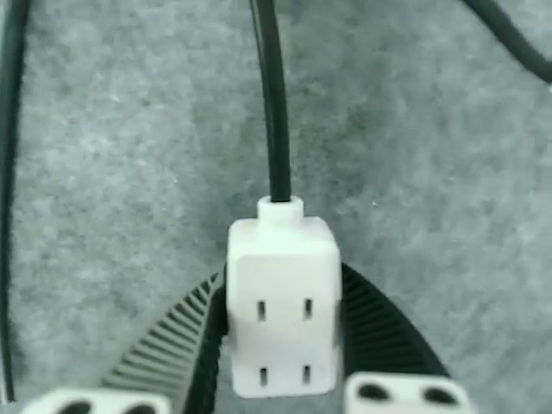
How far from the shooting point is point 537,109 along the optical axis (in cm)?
12.9

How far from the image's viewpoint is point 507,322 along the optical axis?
0.146 m

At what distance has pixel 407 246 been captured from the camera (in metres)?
0.135

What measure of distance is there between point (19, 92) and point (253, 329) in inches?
3.72

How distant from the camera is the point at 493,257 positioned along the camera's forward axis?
139 mm

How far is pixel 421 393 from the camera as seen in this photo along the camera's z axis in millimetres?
71

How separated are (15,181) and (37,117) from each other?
0.021 metres

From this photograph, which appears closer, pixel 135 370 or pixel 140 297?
pixel 135 370

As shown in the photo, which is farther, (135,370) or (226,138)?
(226,138)

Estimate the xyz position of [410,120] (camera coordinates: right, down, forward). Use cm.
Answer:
(4.4, -2.8, 12.6)

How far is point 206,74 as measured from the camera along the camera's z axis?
116 mm

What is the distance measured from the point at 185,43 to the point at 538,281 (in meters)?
0.147

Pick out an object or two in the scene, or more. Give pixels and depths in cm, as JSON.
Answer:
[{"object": "white outlet socket", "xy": [282, 323], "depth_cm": 10.0}]

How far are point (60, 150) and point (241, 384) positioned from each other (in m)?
0.086

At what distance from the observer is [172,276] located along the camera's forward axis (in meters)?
0.129

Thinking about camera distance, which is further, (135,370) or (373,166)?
(373,166)

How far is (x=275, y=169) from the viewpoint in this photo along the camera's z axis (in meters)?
0.097

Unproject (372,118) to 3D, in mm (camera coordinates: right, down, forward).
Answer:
(31, -28, 124)
